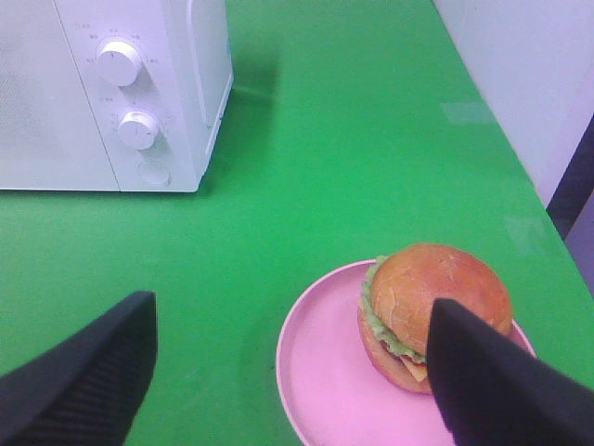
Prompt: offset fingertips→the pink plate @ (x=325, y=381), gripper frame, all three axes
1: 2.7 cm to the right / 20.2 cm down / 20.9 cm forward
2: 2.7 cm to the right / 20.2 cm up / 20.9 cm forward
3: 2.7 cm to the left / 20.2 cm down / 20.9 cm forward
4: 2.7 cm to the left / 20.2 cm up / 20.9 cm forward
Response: 1: 2.7 cm to the right / 20.2 cm down / 20.9 cm forward

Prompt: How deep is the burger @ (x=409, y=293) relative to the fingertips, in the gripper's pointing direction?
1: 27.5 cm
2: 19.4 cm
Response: 2: 19.4 cm

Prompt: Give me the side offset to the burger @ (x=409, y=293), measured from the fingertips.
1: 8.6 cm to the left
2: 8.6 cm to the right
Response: 2: 8.6 cm to the right

